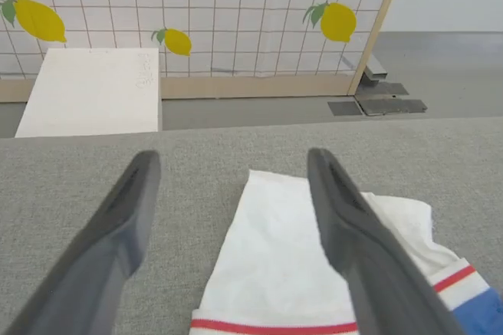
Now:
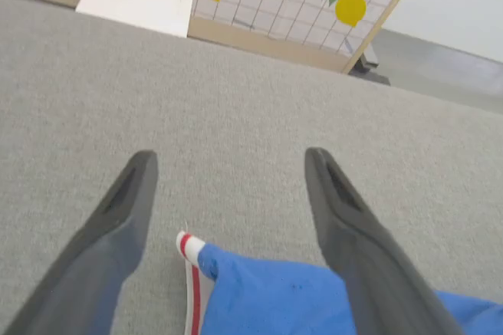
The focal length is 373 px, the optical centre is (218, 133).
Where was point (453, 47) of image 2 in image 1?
[462, 30]
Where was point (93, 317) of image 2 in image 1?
on the gripper
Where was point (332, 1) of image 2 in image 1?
[315, 21]
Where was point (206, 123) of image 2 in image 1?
[167, 291]
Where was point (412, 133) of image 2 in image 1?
[489, 193]
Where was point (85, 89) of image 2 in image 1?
out of view
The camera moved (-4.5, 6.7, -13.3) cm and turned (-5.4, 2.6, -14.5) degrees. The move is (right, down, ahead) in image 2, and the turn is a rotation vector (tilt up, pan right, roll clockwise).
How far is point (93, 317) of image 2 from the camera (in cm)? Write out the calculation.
In image 1: it moves with the camera, so can't triangulate
Estimated depth ≈ 6.7 cm
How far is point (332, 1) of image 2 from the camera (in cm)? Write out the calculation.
In image 1: (315, 21)
Lens distortion: small
With the camera's turn undone = (315, 21) rotated by (5.4, -2.6, 14.5) degrees = (330, 10)
Parallax in y = 10 - 1 = 9 px, too small to triangulate
Estimated depth ≈ 89.9 cm
